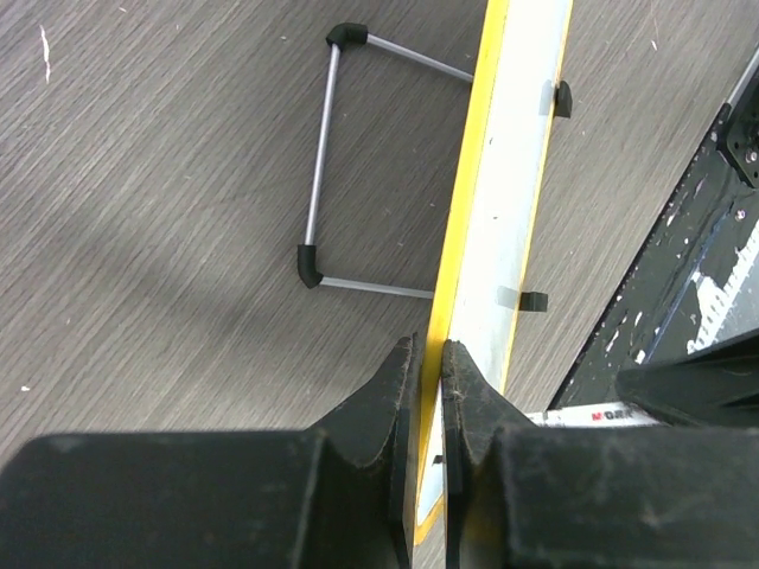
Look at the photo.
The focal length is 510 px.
> how much left or right till im lined up with the thin grey rod at pixel [378, 42]
[a] right 33 mm [b] left 33 mm
b
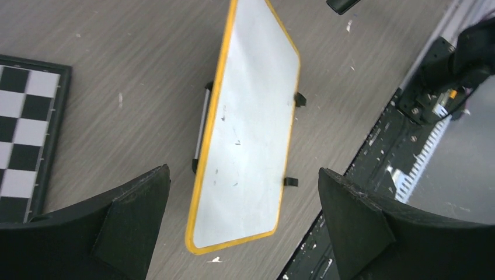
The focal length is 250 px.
> how much left or right till im lined up with the whiteboard at pixel [236, 201]
Answer in mm.
Left 10 mm.
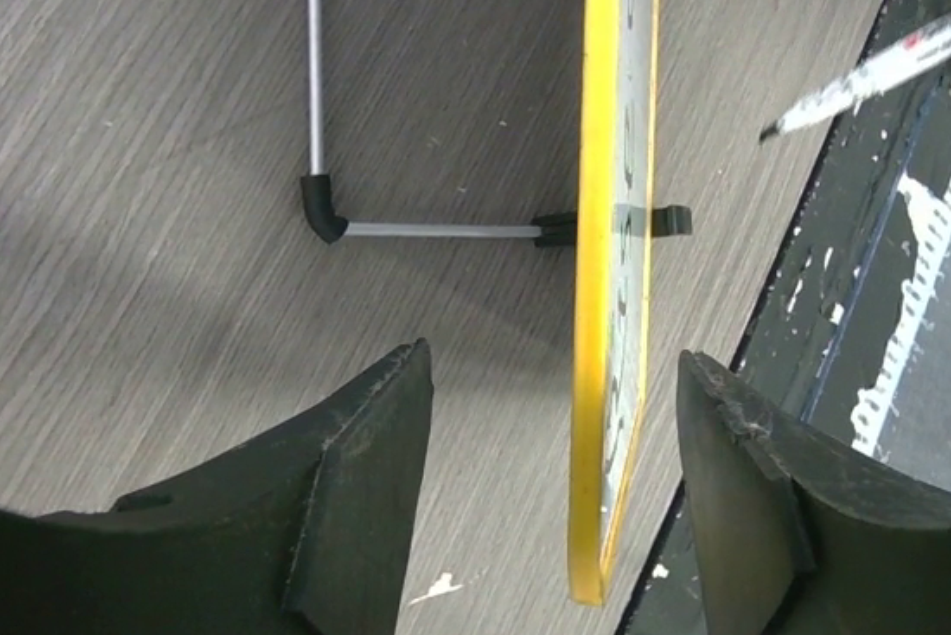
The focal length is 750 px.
> how much left or right till im lined up with the marker at pixel [927, 49]
[a] right 102 mm [b] left 102 mm
a
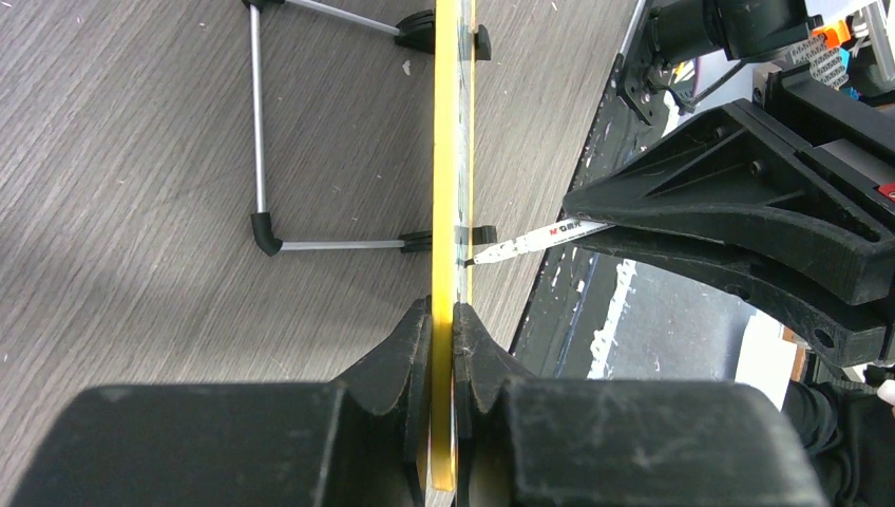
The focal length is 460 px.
> how much left or right till im lined up with the marker at pixel [570, 229]
[a] left 61 mm [b] right 61 mm
b
